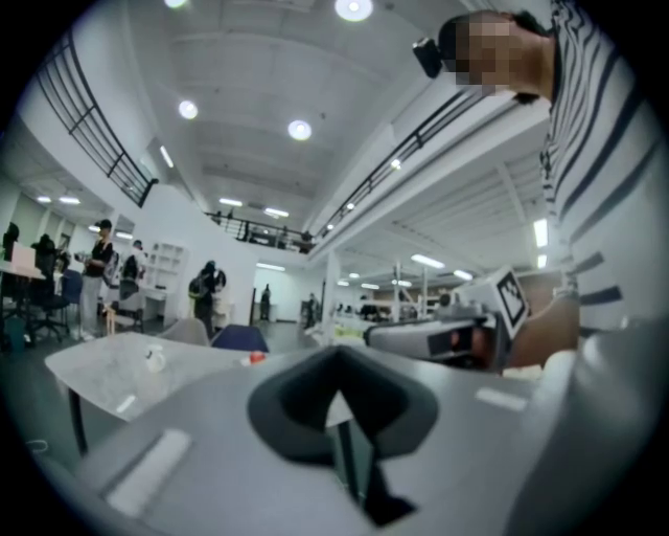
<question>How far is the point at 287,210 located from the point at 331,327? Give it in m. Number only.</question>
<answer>6.39</answer>
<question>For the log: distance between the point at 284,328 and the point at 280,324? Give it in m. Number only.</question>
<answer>0.63</answer>
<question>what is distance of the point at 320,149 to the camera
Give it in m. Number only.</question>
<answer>4.37</answer>
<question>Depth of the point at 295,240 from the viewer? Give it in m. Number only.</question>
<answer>6.01</answer>
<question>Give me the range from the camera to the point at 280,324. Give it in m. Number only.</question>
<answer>5.35</answer>
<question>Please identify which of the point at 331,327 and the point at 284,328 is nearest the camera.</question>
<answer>point at 331,327</answer>
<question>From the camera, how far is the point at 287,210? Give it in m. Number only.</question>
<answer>7.53</answer>
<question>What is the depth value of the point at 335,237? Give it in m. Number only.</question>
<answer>3.71</answer>
